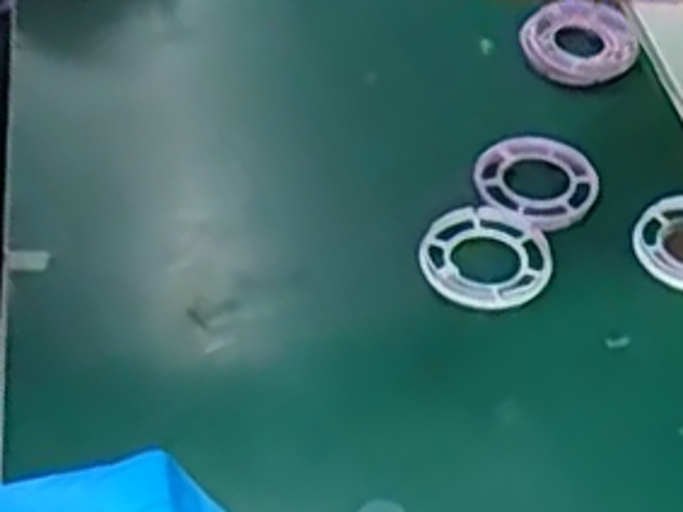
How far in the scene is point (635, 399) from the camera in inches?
19.80

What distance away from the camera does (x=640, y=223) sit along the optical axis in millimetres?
566

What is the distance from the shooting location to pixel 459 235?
560 millimetres

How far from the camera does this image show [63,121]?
0.588 metres

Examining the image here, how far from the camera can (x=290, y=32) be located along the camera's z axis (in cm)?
67.7

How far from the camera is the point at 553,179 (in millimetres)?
594

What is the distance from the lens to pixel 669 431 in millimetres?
489

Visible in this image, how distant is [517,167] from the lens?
0.595m

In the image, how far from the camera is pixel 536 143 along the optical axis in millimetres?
599
